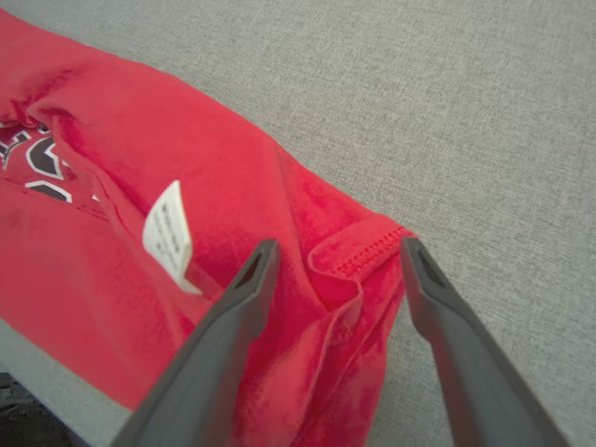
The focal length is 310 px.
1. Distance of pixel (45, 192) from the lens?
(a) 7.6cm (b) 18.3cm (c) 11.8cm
b
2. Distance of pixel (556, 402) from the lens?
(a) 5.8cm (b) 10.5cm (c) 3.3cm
b
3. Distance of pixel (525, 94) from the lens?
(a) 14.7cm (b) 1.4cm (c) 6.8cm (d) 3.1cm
a
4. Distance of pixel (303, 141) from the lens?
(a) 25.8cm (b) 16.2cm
b
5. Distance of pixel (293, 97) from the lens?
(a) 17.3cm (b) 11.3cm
a
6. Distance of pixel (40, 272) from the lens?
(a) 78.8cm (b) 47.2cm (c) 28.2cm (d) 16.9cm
d
